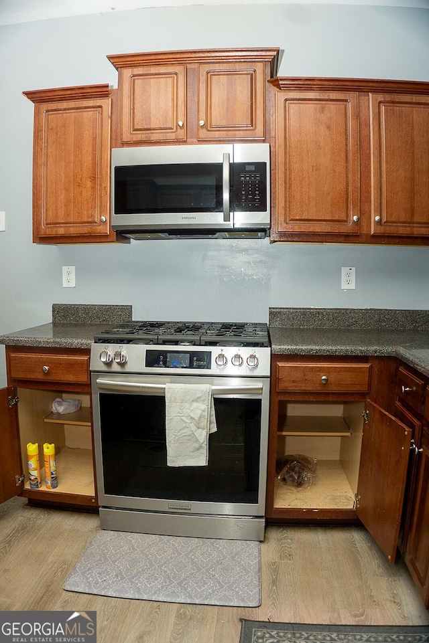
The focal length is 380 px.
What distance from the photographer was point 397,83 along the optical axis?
1.78 m

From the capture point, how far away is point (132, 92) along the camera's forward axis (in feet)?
6.09

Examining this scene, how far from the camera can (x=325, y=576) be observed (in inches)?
59.6

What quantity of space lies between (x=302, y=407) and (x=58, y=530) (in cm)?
138

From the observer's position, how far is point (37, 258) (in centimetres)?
234

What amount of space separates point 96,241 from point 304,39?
1.60 meters

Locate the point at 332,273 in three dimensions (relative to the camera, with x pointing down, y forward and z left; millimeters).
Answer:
(-276, 2150, -677)

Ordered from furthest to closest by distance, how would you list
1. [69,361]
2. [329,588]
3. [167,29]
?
[167,29] > [69,361] > [329,588]

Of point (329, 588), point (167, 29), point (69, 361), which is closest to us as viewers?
point (329, 588)

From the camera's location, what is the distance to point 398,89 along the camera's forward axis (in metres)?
1.80

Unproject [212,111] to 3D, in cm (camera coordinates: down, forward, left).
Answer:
(-102, 183, 1)

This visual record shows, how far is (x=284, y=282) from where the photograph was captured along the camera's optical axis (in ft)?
7.11

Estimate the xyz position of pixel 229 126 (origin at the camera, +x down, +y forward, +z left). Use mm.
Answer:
(-947, 1818, -73)

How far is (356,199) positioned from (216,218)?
2.27ft

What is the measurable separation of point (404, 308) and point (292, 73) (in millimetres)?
1461

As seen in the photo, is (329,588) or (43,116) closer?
(329,588)

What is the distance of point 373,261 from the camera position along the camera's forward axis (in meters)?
2.14

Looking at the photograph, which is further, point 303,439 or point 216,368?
point 303,439

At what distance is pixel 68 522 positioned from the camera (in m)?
1.83

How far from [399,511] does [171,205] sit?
62.5 inches

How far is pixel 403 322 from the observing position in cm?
213

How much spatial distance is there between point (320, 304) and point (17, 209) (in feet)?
6.32
